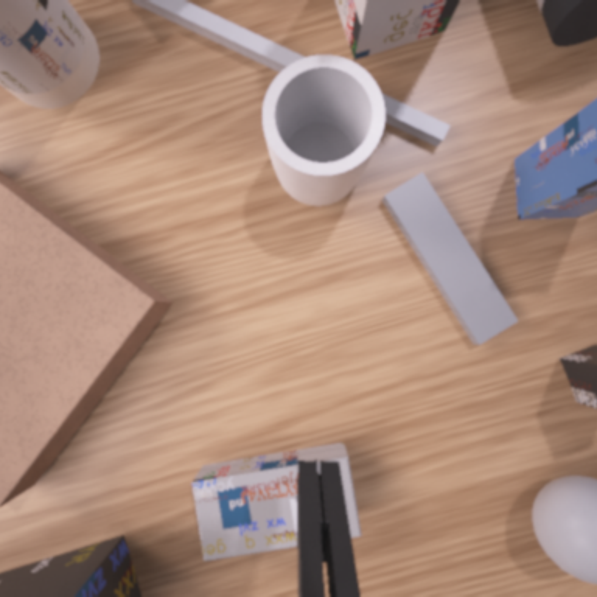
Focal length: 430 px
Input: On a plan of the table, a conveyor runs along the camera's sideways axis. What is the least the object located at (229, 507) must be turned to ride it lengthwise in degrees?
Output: Roughly 10°
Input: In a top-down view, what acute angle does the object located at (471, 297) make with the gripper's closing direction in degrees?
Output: Roughly 57°
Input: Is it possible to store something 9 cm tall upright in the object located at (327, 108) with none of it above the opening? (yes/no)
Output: No
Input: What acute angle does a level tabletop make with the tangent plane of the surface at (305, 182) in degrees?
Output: Roughly 89°
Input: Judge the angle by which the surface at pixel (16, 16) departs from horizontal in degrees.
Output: Roughly 90°
